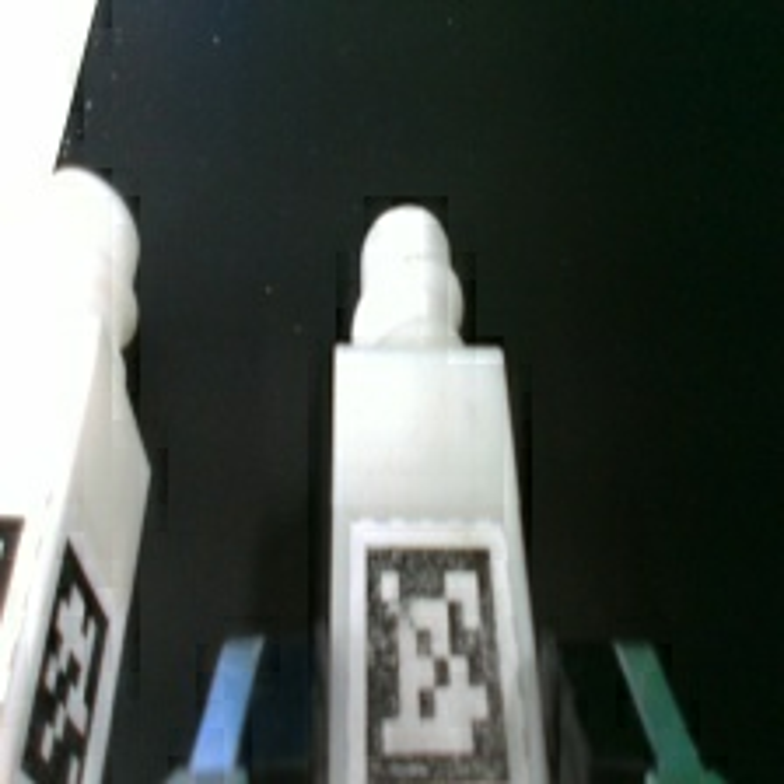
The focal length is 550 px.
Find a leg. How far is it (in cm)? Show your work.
Position in the image: (432, 456)
Edges: (330, 495), (516, 495)
Size in pixels = 516 - 330 = 186 px
Real size ≈ 2.7 cm
Depth = focal length × real size / size in pixels = 550 × 2.7 / 186 = 8.0 cm
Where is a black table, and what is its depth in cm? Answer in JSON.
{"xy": [614, 211], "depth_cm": 15.4}
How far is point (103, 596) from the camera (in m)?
0.096
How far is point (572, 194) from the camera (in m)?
0.155
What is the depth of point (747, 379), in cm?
13.8
